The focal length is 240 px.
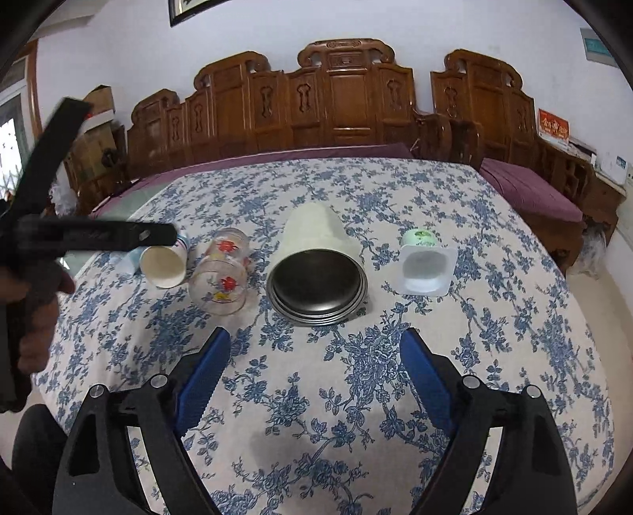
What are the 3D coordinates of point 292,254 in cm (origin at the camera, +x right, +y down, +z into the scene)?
(-1.8, -1.0, 19.7)

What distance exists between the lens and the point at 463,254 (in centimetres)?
29.9

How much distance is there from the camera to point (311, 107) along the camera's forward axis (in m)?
1.12

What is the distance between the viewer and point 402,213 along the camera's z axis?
1.287ft

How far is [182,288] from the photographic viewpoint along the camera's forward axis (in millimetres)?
308

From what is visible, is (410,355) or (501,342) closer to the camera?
(410,355)

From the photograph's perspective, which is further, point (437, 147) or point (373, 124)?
point (373, 124)

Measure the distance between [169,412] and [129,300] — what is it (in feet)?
1.12

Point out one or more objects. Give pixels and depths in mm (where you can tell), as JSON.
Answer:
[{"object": "printed glass", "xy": [222, 277]}, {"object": "small green-bottomed plastic cup", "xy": [423, 266], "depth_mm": 239}, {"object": "large cream metal cup", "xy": [317, 266], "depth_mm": 238}, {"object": "flowered tablecloth", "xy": [317, 396], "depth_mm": 187}, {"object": "white paper cup", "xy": [164, 266], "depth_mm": 301}]

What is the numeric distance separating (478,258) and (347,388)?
25.6 cm

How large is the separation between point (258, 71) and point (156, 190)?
94.9cm

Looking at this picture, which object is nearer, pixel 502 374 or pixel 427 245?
pixel 502 374

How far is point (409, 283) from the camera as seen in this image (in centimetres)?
25.3

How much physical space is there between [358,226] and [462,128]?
0.68 meters

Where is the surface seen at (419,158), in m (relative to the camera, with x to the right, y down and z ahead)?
(0.456, -0.476, 0.921)

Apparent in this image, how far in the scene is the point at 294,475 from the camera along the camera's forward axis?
0.443 feet

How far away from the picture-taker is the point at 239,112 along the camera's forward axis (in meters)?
1.20

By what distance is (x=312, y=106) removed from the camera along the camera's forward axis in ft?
3.68
